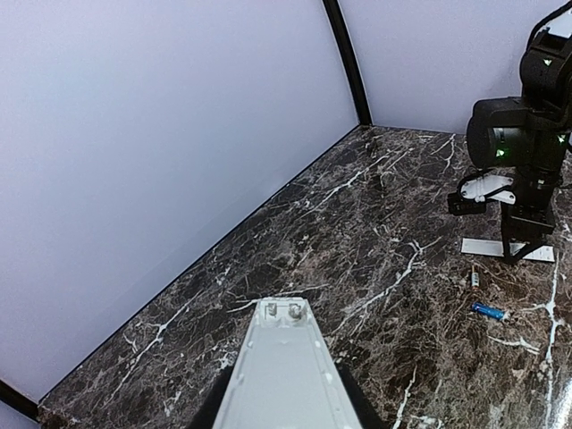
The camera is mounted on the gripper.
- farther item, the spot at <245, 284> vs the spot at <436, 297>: spot at <245, 284>
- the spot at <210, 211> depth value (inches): 25.7
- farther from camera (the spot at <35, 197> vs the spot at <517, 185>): spot at <35, 197>
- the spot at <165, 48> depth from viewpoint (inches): 19.8
